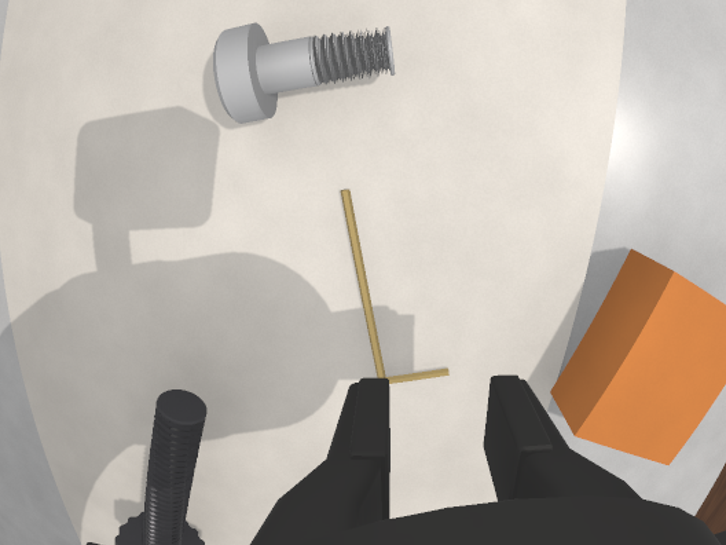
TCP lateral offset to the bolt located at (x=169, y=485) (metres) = 0.10 to the left
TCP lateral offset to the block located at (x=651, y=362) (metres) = 0.08 to the right
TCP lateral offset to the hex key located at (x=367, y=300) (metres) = 0.02 to the left
